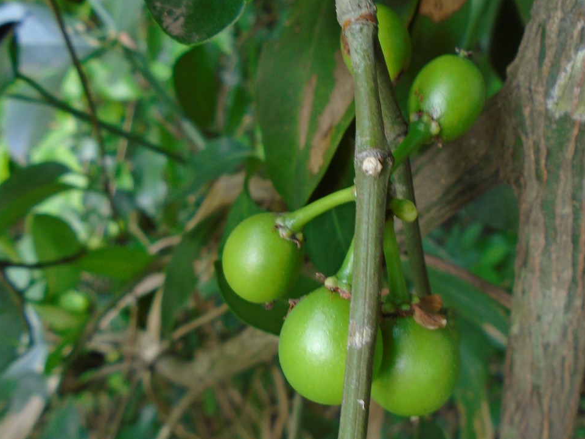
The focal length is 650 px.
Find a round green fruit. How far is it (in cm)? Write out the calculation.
Location: (319, 346)
Opposite edges: (318, 402), (322, 286)
Size in pixels = √((322 − 318)² + (402 − 286)²) = 116 px
Physical size ≈ 2.3 cm
Depth = focal length × physical size ÷ size in pixels = 650 × 2.3 ÷ 116 = 12.9 cm
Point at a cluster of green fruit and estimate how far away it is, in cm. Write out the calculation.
Location: (327, 306)
Opposite edges: (324, 403), (406, 28)
Size in pixels = √((406 − 324)² + (403 − 28)²) = 384 px
Physical size ≈ 8.2 cm
Depth = focal length × physical size ÷ size in pixels = 650 × 8.2 ÷ 384 = 13.9 cm
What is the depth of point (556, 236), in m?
0.173
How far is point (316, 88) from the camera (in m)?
0.182
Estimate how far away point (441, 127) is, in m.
0.146
